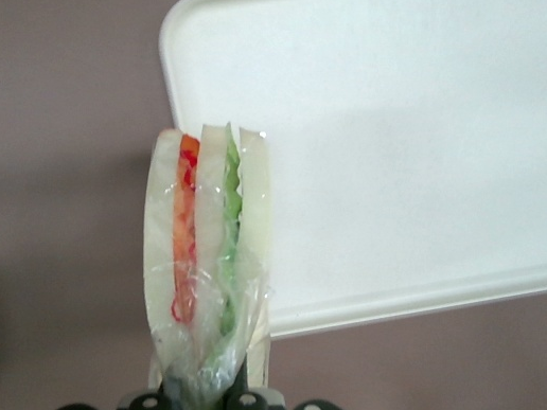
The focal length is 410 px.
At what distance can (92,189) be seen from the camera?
31.3 centimetres

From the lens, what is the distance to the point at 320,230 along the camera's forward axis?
0.33 meters

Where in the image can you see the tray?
(399, 166)

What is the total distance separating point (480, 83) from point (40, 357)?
1.384 ft

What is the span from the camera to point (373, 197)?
1.082 feet

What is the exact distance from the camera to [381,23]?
297mm

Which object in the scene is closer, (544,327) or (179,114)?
(179,114)

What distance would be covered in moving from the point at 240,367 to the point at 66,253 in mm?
247

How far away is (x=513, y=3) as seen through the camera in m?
0.30

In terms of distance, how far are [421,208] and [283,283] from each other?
128 mm

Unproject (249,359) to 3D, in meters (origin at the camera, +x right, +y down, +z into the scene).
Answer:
(-0.009, 0.059, 0.154)

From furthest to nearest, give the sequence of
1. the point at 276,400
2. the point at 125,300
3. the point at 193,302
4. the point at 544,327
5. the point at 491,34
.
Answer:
the point at 544,327 → the point at 125,300 → the point at 491,34 → the point at 193,302 → the point at 276,400

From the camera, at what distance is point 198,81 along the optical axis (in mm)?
296

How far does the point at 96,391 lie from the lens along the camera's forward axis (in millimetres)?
358

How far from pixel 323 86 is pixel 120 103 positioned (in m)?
0.15

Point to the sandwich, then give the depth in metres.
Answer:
[201,239], 0.156 metres

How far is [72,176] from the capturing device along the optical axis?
30.9 cm

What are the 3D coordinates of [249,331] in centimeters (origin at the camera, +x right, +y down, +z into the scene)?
(-0.9, 4.5, 14.6)

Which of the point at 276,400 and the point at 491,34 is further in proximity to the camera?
the point at 491,34
